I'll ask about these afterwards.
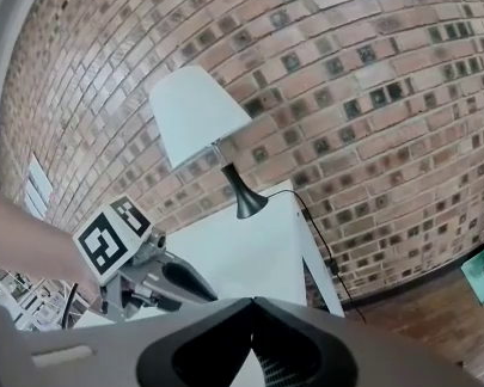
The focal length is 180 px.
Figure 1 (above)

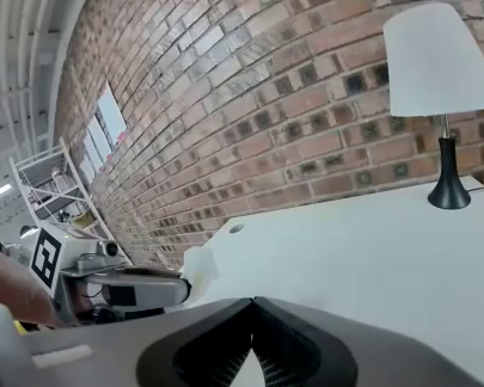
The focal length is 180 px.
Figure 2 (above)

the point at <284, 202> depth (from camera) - 585 millimeters
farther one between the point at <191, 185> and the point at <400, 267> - the point at <191, 185>
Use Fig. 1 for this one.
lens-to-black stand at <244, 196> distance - 453 millimeters
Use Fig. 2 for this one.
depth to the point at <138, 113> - 758 millimeters
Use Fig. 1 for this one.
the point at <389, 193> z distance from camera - 466 millimeters
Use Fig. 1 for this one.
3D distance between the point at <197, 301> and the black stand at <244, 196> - 297 millimeters
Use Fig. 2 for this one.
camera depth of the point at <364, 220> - 342 millimeters
